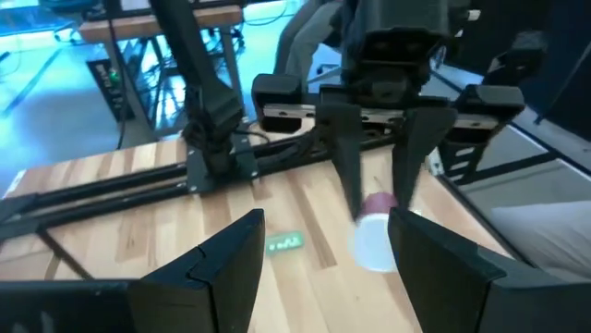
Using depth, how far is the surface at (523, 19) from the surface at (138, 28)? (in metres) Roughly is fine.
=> 2.5
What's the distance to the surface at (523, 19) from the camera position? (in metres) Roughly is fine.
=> 2.1
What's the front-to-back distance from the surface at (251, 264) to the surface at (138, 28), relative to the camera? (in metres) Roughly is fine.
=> 1.3
